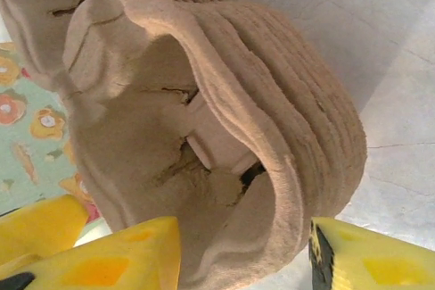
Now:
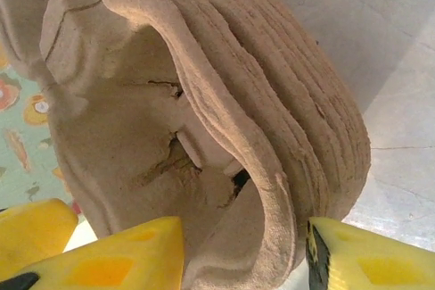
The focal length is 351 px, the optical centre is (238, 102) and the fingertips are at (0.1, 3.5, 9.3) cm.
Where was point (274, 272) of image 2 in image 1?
[285, 247]
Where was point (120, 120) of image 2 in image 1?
[135, 126]
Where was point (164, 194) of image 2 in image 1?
[176, 194]
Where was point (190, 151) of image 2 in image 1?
[200, 153]
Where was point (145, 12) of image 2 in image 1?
[166, 22]
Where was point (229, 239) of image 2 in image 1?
[242, 226]
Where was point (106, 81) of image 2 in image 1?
[124, 88]
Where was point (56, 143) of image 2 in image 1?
[75, 148]
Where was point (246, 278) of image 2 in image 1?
[260, 257]
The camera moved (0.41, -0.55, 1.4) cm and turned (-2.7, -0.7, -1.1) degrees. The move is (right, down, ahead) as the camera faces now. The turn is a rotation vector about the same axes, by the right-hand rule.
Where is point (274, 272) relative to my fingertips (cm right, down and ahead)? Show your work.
Same point in image 1: (285, 247)
Lens distortion: small
With the camera's turn undone = (285, 247) rotated by (2.7, 0.7, 1.1) degrees = (286, 229)
Disparity in y = 229 - 272 = -43 px
Pixels from centre = 229 - 102 = 127 px
Depth = (focal length × move down - pixels from centre × move ahead) / disparity = (351 × (-0.55) - 127 × 1.4) / (-43) = (-193.05 - 177.8) / (-43) = -370.85 / (-43) = 8.6 cm
Right of the camera = (x - centre x) × depth / focal length = (274 - 238) × 8.6 / 351 = 0.9 cm
Down from the camera = (y - centre y) × depth / focal length = (272 - 102) × 8.6 / 351 = 4.2 cm
From the fingertips = (right, down, depth) - fingertips = (0.9, 4.2, 8.6) - (0.1, 3.5, 9.3) = (0.8, 0.7, -0.7) cm
Would the fingertips close on that exact spot? yes
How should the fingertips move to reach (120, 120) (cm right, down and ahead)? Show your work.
Same point in image 1: (135, 126)
Lens distortion: small
With the camera's turn undone = (135, 126) rotated by (2.7, 0.7, 1.1) degrees = (140, 107)
Disparity in x = 140 - 120 = 20 px
Pixels from centre = 140 - 238 = -98 px
Depth = (focal length × move right - pixels from centre × move ahead) / disparity = (351 × 0.41 - (-98) × 1.4) / 20 = (143.91 - (-137.2)) / 20 = 281.11 / 20 = 14.1 cm
Right of the camera = (x - centre x) × depth / focal length = (120 - 238) × 14.1 / 351 = -4.7 cm
Down from the camera = (y - centre y) × depth / focal length = (120 - 102) × 14.1 / 351 = 0.7 cm
From the fingertips = (right, down, depth) - fingertips = (-4.7, 0.7, 14.1) - (0.1, 3.5, 9.3) = (-4.8, -2.8, 4.8) cm
Would the fingertips close on that exact spot? no
